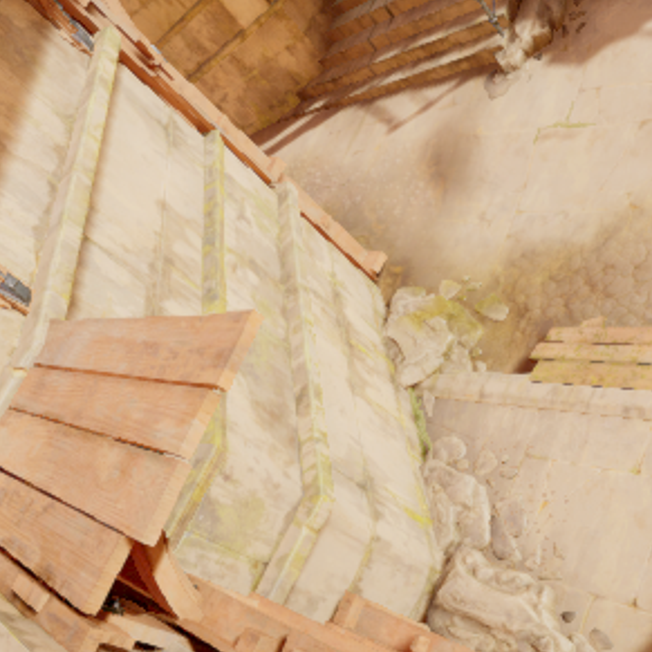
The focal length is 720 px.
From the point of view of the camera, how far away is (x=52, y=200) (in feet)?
16.8

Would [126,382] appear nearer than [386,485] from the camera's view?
Yes

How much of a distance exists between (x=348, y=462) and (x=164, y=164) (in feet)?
10.0

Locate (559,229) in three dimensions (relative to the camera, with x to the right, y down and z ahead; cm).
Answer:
(259, -99, 804)

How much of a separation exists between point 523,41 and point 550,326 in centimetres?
392

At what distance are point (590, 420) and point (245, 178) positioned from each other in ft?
13.8

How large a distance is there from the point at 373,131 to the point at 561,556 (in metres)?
7.18

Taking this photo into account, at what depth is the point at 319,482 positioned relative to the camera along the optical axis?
16.8 ft

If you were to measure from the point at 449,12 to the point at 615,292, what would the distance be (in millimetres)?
5074

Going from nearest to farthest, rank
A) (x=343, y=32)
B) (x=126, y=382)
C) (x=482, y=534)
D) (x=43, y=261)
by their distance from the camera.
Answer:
(x=126, y=382) < (x=43, y=261) < (x=482, y=534) < (x=343, y=32)

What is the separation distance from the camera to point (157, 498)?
2.34 metres

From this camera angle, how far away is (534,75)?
30.4ft

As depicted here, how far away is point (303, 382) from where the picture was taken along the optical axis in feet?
19.5

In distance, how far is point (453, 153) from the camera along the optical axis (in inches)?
376

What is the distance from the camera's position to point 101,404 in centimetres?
304

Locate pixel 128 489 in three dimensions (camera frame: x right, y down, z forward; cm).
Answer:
(-69, 59, 251)

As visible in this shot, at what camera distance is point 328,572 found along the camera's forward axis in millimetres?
5329

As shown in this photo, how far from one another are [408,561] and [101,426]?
12.1 ft

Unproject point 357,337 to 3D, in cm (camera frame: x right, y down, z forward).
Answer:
(35, 18, 768)

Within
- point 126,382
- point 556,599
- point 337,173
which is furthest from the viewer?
point 337,173

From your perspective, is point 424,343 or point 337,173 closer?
point 424,343

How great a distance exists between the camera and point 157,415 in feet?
8.69

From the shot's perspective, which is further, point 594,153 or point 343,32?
point 343,32
